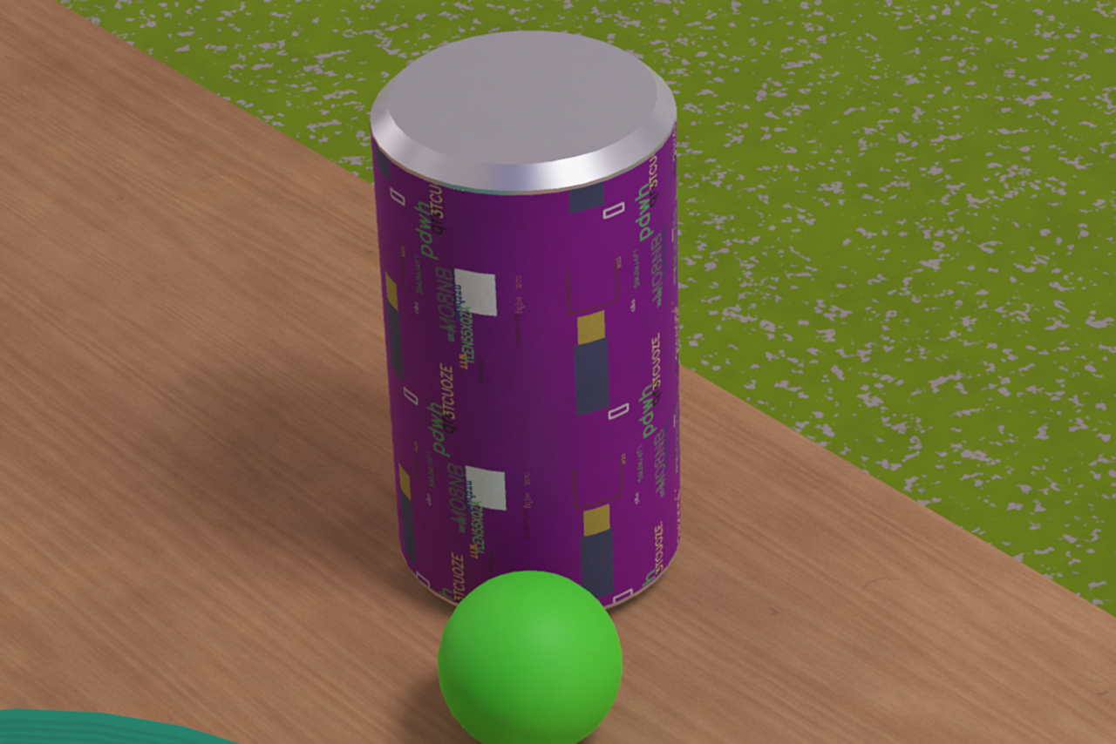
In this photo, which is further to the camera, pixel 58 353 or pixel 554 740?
pixel 58 353

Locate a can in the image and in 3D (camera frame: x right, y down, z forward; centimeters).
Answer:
(531, 312), at (-0.6, -1.3, 69.9)

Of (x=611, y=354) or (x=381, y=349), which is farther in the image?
(x=381, y=349)

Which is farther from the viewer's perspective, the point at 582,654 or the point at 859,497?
the point at 859,497

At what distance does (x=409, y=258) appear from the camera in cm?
70.5

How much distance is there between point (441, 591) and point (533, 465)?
0.157 feet

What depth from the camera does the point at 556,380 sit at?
0.710 metres

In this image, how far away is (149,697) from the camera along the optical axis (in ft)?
2.411

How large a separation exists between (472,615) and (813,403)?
157.7 centimetres

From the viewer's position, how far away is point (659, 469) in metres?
0.742

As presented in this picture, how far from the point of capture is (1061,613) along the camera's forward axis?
2.459 feet

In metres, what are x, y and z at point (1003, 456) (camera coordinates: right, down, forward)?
(0.299, 0.056, 2.206)

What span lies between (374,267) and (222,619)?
0.152 m

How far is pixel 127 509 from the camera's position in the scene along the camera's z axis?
31.23 inches

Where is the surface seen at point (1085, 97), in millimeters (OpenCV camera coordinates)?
(417, -217, 2600)

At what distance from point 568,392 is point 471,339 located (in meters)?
0.024

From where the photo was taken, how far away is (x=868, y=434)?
2.232 metres

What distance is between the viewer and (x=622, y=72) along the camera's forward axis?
71.4 cm
